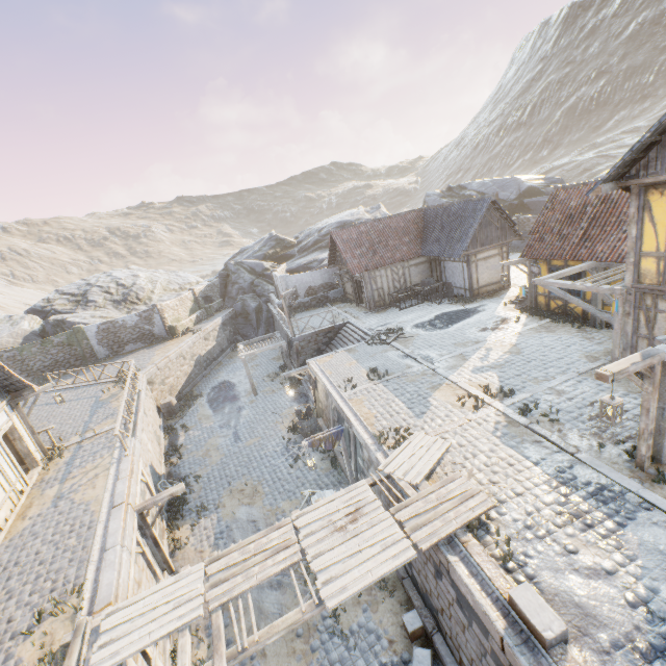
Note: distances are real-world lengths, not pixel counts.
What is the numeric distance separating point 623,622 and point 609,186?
9983mm

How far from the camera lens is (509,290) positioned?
21.5 meters

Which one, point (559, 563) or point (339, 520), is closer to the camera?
point (559, 563)

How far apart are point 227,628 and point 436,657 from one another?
574cm

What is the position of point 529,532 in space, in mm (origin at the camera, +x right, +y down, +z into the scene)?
(4038, 4103, 6855)

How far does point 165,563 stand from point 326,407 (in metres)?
8.44

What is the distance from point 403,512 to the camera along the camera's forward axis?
25.1ft

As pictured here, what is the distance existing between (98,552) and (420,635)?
858 cm

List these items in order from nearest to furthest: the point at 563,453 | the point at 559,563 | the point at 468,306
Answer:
the point at 559,563 → the point at 563,453 → the point at 468,306

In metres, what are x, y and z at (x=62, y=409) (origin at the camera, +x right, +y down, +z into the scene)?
(-15.57, 4.41, 19.20)

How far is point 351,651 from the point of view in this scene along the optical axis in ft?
27.4

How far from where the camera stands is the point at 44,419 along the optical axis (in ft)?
60.2

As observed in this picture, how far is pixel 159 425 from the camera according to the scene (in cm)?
2095

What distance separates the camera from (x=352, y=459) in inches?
503

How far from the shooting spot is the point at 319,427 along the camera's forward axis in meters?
17.7

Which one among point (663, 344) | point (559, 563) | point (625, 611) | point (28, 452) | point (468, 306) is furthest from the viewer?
point (468, 306)

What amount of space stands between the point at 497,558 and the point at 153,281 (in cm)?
4232

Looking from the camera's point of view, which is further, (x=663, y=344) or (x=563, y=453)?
(x=563, y=453)

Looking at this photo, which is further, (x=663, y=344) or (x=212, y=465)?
(x=212, y=465)

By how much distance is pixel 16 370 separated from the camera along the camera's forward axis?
25531 mm

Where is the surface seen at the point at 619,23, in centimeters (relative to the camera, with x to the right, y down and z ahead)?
(6877, -7426, 7988)

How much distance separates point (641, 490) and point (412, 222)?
863 inches

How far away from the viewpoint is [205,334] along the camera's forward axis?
97.1ft
